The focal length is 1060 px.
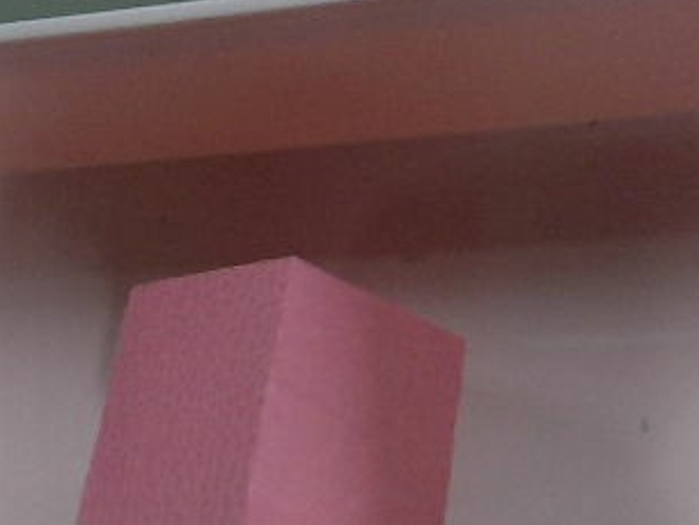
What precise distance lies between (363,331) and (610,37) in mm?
88

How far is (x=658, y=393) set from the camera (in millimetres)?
289

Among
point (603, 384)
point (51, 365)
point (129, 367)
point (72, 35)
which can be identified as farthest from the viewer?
point (51, 365)

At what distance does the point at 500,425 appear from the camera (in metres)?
0.30

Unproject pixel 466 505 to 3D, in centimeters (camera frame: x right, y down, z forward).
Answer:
(3.3, 6.8, 29.8)

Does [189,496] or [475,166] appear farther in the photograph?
[475,166]

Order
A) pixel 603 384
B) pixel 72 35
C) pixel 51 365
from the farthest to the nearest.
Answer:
pixel 51 365 > pixel 603 384 > pixel 72 35

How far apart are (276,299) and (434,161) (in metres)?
0.09

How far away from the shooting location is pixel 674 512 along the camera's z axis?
28.5 centimetres

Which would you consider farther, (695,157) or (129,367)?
(695,157)

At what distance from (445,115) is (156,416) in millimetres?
112

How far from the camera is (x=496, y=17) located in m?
0.23

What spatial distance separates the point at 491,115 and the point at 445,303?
5.5 cm

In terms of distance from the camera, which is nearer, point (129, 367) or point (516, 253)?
point (129, 367)

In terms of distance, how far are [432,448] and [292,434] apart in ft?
0.15

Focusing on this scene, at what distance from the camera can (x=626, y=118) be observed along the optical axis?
297 mm

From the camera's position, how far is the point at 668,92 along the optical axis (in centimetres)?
28.0

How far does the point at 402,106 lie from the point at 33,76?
0.313 ft

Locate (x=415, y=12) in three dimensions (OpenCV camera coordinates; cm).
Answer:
(1.4, -5.2, 22.1)

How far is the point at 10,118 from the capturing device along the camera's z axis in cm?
28.2

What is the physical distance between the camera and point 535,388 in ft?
0.97

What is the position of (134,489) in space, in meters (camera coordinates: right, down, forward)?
(-0.051, 0.054, 0.252)

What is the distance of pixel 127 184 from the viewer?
0.33m
